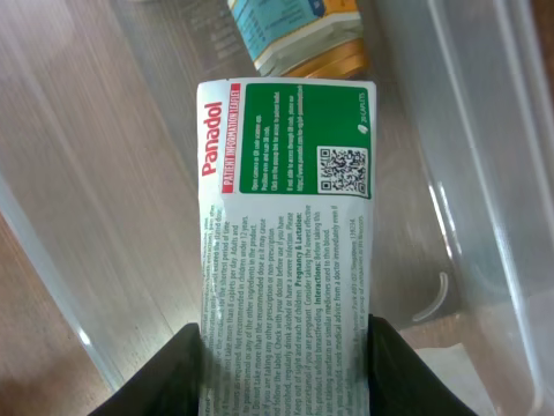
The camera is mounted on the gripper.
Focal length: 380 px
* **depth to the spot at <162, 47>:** 180 millimetres
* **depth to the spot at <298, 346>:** 78 millimetres
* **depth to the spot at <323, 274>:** 81 millimetres
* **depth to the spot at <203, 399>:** 81 millimetres
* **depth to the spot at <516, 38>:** 161 millimetres
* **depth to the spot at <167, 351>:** 76 millimetres
